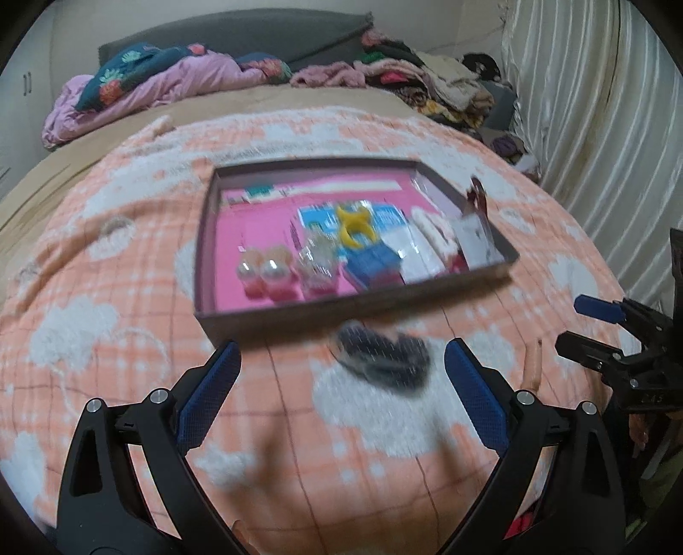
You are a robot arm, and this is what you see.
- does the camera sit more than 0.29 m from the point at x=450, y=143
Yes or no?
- yes
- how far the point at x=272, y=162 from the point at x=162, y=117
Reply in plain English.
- Close to 0.518 m.
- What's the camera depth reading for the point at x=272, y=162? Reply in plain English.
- 0.313 m, roughly.
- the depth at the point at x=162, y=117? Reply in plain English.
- Estimated at 0.498 m.
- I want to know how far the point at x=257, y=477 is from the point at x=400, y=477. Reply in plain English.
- About 0.090 m.
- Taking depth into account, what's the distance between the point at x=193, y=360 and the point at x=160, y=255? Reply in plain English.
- They're about 0.130 m apart.
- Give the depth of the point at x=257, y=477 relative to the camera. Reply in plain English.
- It's 0.119 m away.
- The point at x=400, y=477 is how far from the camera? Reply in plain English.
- 0.129 m, roughly.
